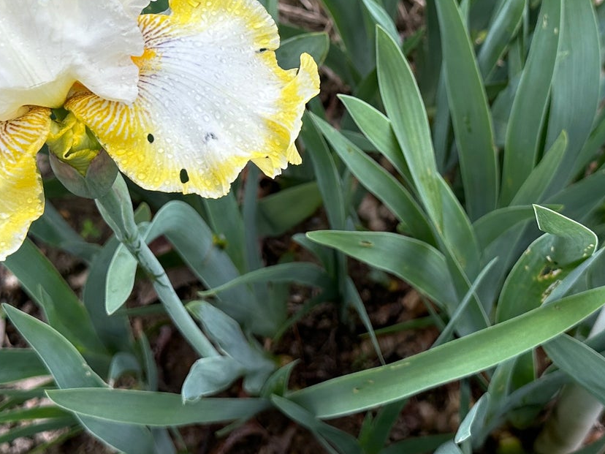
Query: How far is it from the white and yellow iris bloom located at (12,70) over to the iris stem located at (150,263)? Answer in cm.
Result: 9.3
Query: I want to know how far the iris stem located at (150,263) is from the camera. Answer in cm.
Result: 35.8
